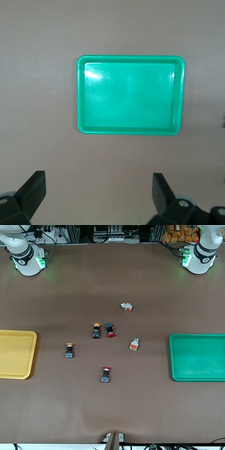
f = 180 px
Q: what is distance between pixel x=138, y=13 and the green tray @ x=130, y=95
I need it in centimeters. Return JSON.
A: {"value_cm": 25.5}
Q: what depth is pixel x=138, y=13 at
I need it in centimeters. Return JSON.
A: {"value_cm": 56.7}
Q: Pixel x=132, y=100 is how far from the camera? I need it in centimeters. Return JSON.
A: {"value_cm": 60.6}
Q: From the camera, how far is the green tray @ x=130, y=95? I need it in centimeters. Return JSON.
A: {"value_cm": 60.4}
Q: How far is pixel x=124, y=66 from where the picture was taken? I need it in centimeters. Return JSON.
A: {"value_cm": 59.1}
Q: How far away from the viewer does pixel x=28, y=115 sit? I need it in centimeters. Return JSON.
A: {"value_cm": 61.8}
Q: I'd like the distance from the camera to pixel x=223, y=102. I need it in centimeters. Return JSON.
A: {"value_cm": 60.5}
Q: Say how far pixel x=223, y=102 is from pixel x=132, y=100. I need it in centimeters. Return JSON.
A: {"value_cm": 30.6}
